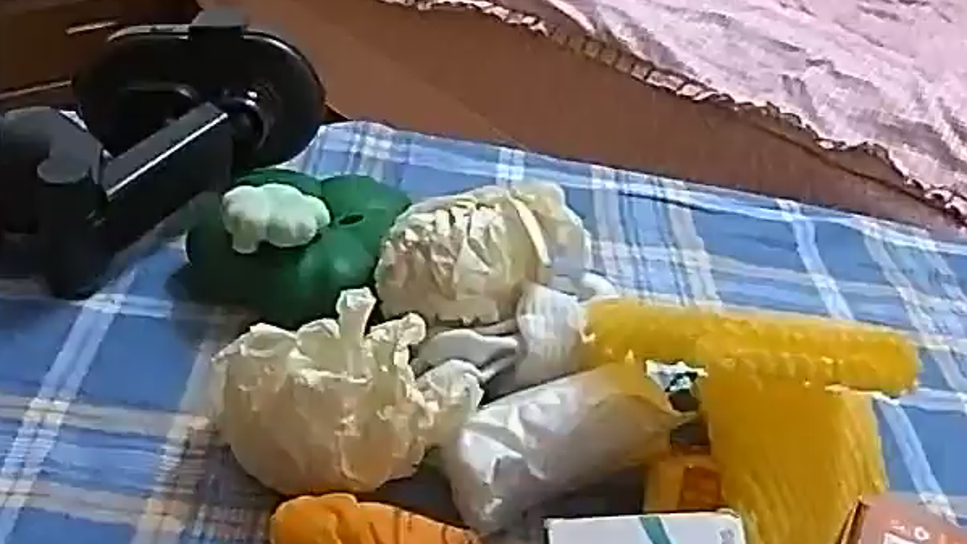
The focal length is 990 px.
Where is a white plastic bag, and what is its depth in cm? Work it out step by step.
Location: (326, 405)
Endpoints: (313, 323), (385, 482)
Span in pixels = √((385 − 313)² + (482 − 323)²) = 175 px
Actual span ≈ 5.0 cm
Depth = focal length × actual span / span in pixels = 990 × 5.0 / 175 = 28.3 cm
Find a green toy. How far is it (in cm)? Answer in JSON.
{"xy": [291, 289], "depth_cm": 33.8}
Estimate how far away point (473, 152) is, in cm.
48.6
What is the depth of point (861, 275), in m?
0.445
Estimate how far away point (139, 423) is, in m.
0.304
